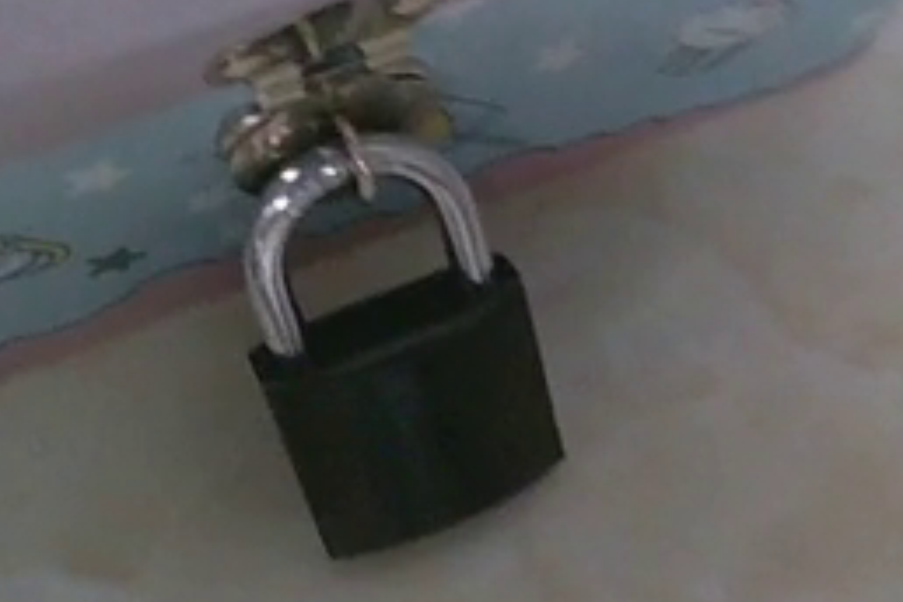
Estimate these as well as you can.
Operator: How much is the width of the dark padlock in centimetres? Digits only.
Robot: 3.1
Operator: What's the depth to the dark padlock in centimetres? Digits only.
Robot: 15.5
